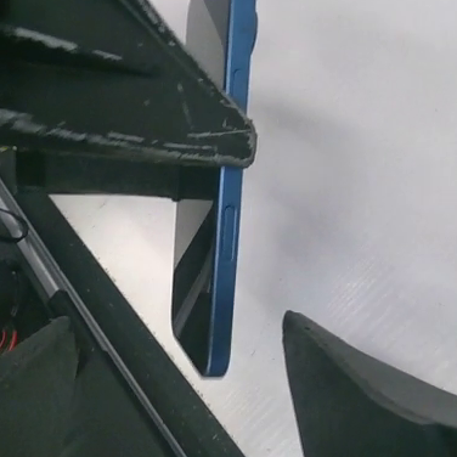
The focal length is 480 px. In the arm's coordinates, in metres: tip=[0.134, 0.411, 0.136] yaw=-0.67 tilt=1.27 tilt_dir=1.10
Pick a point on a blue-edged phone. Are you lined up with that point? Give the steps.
Blue-edged phone: pixel (221, 13)
Spot straight below the gripper: (197, 332)
Gap right in the image ≈ 0.029 m
Gap up in the image ≈ 0.093 m
Image right, in the arm's axes = (cos(yaw), sin(yaw)) = (cos(-0.67), sin(-0.67)) = (0.784, -0.621)
Image up, in the arm's axes = (-sin(yaw), cos(yaw)) = (0.621, 0.784)
Move = gap right · image right + gap up · image up = 0.029 · (0.784, -0.621) + 0.093 · (0.621, 0.784) = (0.080, 0.055) m
Target = tip + move = (0.134, 0.411) + (0.080, 0.055) = (0.214, 0.466) m
Distance to move = √(0.080² + 0.055²) = 0.097 m
Lined up (within 0.02 m)? 0.097 ≥ 0.02, so no
